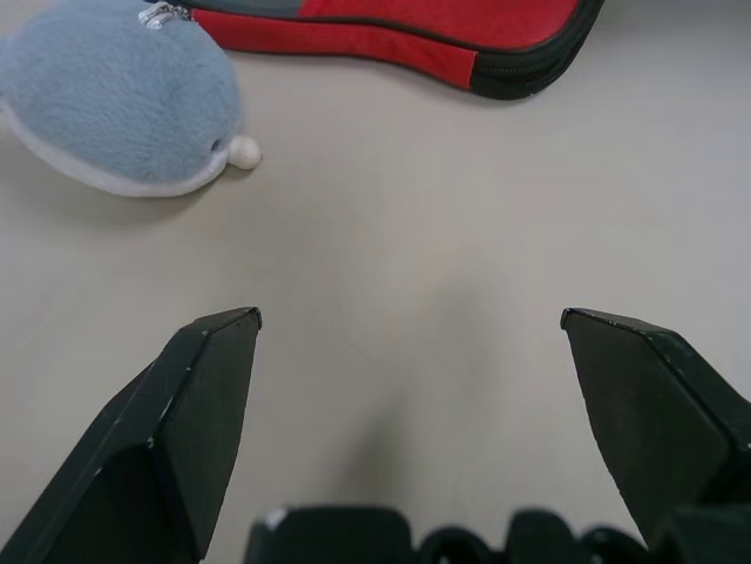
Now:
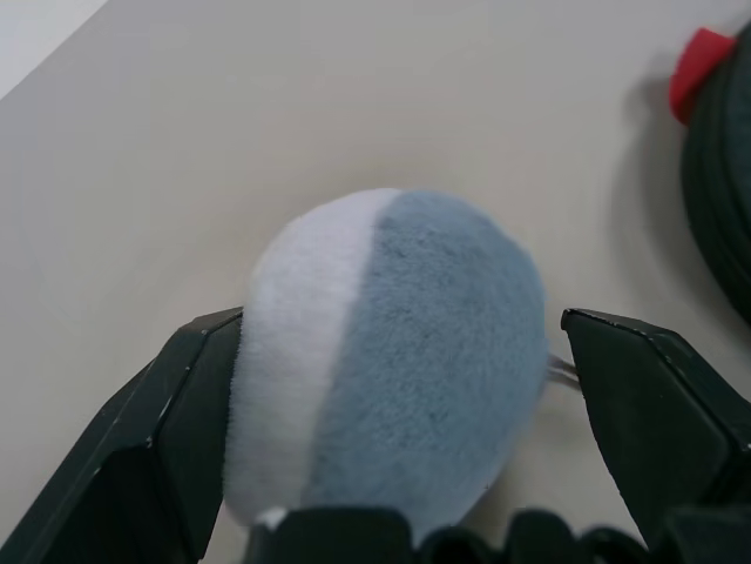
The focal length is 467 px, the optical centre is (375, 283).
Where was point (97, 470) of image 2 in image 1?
on the gripper
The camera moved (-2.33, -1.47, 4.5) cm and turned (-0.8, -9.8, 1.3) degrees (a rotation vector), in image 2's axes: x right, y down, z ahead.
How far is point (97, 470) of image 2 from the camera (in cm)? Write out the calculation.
Match in image 1: it moves with the camera, so can't triangulate
Depth by eye ≈ 5.6 cm
